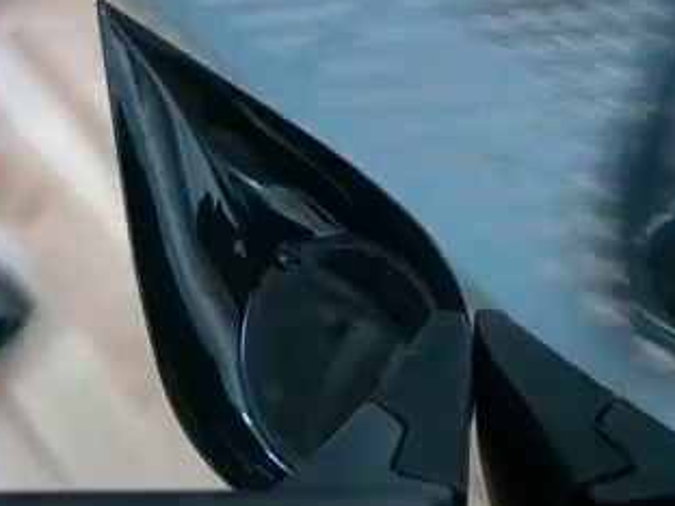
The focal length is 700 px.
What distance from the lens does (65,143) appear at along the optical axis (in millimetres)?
436

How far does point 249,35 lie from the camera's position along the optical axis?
0.224 metres

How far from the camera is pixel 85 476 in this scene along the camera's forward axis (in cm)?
35.0

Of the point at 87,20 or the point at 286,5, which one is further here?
the point at 87,20

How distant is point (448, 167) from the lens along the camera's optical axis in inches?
7.33

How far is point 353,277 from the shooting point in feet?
0.452

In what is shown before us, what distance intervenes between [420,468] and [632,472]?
0.018 metres

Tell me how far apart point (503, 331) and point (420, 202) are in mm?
94

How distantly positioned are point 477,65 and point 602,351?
0.089 meters

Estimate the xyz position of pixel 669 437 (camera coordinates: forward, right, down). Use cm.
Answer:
(6.4, 3.2, 1.8)

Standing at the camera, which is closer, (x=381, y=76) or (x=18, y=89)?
(x=381, y=76)

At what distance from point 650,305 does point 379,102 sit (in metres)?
0.093

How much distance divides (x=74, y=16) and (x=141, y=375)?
25.8 centimetres

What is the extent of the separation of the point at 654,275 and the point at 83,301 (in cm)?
31.2

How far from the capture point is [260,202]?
0.478ft

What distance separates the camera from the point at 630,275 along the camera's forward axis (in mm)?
160

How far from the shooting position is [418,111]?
19.6 centimetres

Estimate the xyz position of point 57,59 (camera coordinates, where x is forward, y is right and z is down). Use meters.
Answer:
(0.467, -0.177, -0.125)

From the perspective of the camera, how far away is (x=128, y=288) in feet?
1.260

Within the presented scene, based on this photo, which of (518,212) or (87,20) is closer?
(518,212)

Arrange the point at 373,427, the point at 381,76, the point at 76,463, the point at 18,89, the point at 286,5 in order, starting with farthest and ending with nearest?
the point at 18,89 > the point at 76,463 > the point at 286,5 > the point at 381,76 > the point at 373,427

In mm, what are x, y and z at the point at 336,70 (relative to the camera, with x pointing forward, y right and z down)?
(209, 0, -55)

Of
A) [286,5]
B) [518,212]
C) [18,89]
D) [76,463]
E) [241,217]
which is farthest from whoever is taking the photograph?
[18,89]
